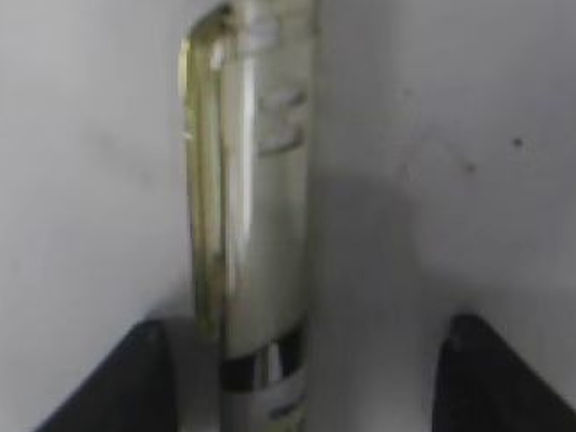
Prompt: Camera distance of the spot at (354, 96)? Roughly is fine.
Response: 10 centimetres.

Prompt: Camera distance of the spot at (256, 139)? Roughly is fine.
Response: 10 centimetres.

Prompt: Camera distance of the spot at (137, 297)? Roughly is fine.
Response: 12 centimetres.

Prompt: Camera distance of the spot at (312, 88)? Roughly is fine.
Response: 10 centimetres.

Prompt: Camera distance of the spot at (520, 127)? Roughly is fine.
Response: 10 centimetres.

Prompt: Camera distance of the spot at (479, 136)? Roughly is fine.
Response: 10 centimetres.

